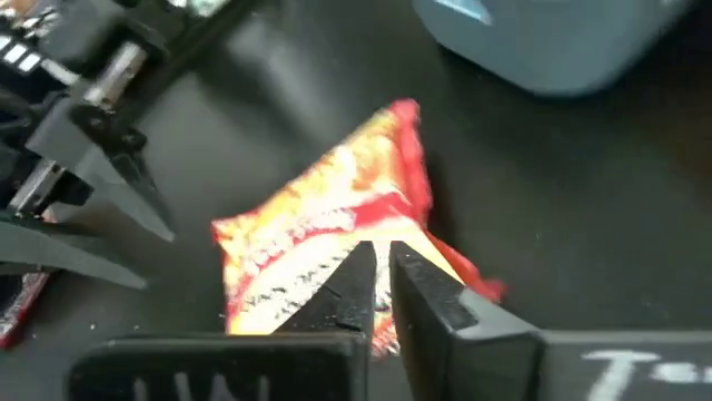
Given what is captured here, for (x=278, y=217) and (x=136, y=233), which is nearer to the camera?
(x=278, y=217)

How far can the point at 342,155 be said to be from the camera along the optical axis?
0.188 m

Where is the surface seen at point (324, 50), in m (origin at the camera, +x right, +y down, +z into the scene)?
(-0.023, -0.118, 0.291)

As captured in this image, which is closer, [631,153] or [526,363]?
[526,363]

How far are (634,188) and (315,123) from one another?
0.624 ft

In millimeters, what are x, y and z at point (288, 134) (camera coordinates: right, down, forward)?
(-48, -47, 271)

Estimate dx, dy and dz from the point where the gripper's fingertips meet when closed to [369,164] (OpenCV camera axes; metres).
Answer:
(-0.003, -0.035, 0.066)

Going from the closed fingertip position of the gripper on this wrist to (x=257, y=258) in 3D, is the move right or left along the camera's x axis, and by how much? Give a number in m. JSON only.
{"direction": "left", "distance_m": 0.058}

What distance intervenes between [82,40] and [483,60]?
19.8 cm

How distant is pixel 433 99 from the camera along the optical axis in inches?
8.74

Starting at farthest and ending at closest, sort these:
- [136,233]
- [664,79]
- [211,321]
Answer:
[136,233] > [211,321] > [664,79]

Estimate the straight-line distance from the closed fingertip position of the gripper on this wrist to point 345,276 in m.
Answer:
0.032

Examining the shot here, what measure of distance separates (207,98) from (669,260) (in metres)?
0.353

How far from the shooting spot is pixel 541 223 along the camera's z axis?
6.56 inches

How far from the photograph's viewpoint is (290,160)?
25.8 centimetres

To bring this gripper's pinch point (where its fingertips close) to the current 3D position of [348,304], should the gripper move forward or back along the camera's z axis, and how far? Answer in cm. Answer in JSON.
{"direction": "back", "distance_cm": 4.2}

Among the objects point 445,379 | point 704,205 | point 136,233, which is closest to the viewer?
point 445,379

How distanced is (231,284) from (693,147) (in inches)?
8.66

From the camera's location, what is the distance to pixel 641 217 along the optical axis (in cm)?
15.0

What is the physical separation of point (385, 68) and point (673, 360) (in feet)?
0.795

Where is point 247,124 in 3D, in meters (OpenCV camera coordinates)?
(-0.087, -0.060, 0.298)

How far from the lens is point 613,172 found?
161 mm

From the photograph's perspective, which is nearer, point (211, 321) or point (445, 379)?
point (445, 379)

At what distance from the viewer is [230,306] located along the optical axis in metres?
0.180

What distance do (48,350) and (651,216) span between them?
42.3 cm

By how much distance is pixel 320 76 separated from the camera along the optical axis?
0.921 ft

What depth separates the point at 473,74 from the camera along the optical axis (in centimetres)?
21.7
